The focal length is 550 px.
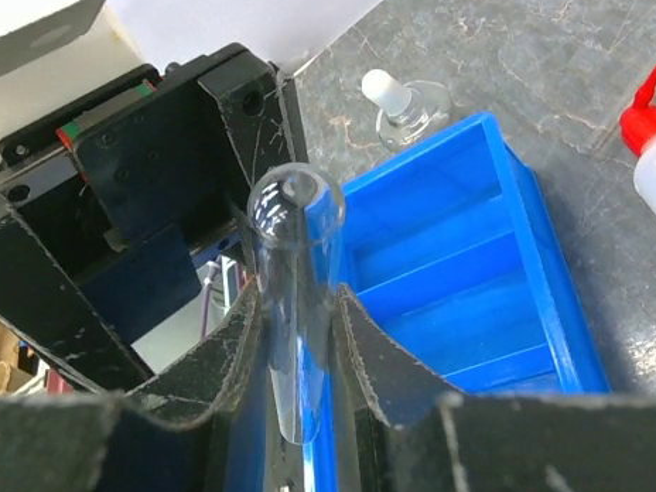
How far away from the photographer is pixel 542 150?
46.3cm

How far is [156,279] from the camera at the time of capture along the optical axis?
7.72 inches

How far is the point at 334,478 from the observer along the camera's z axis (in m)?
0.397

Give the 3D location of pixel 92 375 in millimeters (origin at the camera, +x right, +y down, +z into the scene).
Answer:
(-67, 37, 157)

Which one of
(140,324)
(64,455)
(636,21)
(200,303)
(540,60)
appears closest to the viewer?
(64,455)

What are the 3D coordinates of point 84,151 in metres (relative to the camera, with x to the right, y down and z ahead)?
(-0.066, -0.025, 0.146)

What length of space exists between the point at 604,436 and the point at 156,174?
0.154m

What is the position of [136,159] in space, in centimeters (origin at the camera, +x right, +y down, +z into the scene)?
(-5.6, -2.6, 15.9)

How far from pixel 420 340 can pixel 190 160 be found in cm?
33.6

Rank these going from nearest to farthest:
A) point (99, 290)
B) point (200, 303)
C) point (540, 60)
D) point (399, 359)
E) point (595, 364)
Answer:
1. point (399, 359)
2. point (99, 290)
3. point (595, 364)
4. point (540, 60)
5. point (200, 303)

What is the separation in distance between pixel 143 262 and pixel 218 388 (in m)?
0.119

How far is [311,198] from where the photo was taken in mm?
86

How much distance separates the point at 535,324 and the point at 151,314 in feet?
0.984

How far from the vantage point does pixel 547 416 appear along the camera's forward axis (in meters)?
0.034

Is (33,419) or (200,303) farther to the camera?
(200,303)

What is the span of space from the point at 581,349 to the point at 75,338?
0.297 m

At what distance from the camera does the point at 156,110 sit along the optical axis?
154mm

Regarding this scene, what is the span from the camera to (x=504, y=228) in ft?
1.494

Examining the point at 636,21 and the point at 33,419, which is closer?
the point at 33,419

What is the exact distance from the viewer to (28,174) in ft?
0.485

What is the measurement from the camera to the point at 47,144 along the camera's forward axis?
0.153 meters

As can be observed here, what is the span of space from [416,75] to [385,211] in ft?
0.620

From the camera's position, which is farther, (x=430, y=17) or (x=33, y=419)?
(x=430, y=17)
